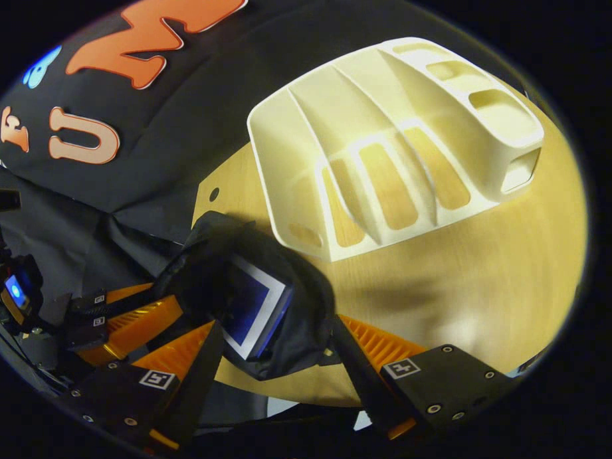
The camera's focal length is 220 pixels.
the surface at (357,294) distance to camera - 30 cm
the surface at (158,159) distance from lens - 54 cm
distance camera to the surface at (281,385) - 30 cm
